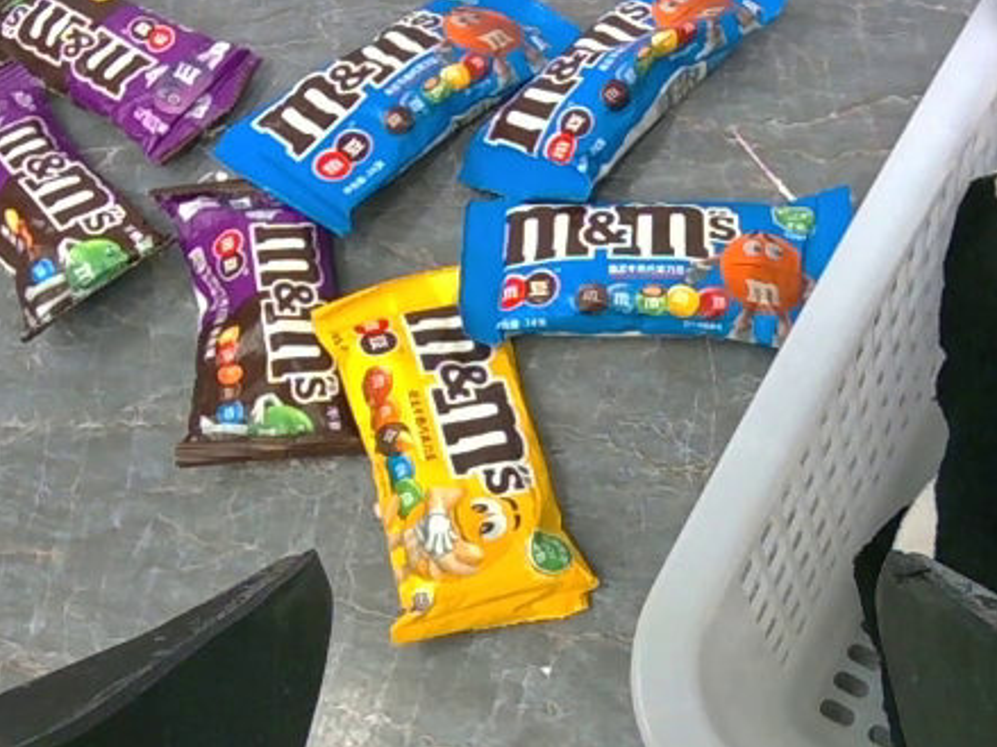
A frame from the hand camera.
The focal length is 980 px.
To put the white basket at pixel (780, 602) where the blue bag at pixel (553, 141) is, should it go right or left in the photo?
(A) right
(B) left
(B) left
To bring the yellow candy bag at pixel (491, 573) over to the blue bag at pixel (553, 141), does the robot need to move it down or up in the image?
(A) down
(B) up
(B) up
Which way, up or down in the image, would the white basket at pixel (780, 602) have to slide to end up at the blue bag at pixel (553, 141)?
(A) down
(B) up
(B) up
